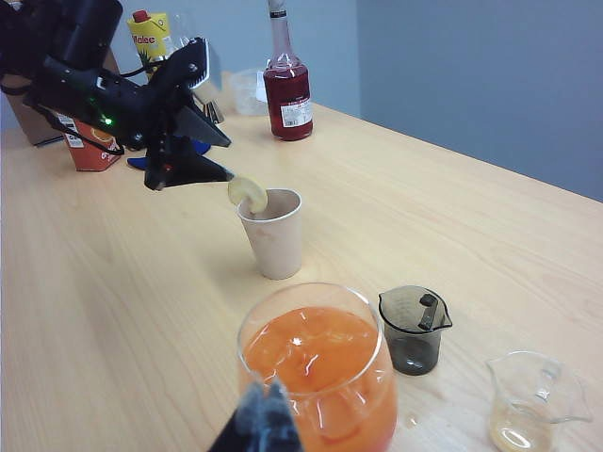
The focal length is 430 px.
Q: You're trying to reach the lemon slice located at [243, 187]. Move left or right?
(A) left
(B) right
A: A
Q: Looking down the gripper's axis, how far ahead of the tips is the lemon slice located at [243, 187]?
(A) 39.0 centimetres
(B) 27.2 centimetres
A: A
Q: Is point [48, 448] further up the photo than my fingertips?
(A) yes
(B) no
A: B
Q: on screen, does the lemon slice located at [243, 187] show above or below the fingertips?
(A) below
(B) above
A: B
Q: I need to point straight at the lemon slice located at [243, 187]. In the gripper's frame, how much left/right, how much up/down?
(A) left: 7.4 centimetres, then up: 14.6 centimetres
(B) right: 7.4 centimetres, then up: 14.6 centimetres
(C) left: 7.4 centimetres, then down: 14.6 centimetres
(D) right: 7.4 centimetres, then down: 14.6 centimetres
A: C
